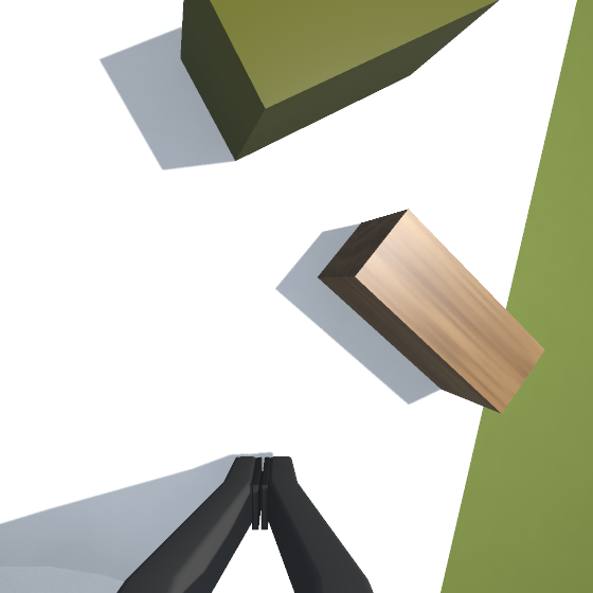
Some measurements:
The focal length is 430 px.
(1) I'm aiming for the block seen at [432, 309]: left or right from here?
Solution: right
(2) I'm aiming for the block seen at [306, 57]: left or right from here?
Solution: right
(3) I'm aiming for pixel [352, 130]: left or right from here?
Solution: right
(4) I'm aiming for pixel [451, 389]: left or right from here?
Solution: right
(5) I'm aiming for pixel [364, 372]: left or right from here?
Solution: right
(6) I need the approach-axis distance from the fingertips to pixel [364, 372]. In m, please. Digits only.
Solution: 0.021
